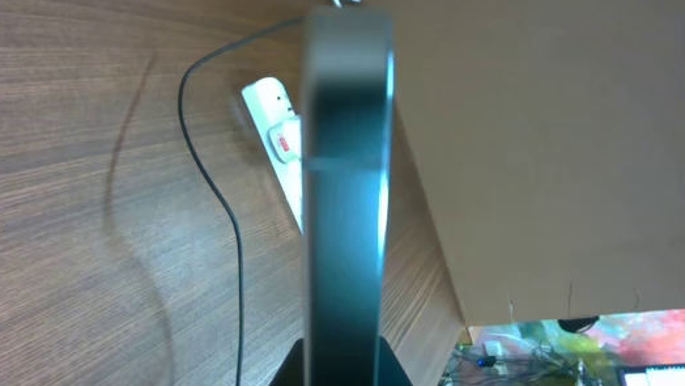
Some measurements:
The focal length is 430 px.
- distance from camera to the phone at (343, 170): 53 millimetres
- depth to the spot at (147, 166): 396 millimetres
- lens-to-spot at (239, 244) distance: 465 millimetres
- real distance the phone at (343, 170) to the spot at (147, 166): 390 millimetres
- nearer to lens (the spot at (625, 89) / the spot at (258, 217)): The spot at (258, 217)
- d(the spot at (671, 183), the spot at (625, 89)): 175 millimetres
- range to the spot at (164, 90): 431 millimetres
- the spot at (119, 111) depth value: 385 millimetres
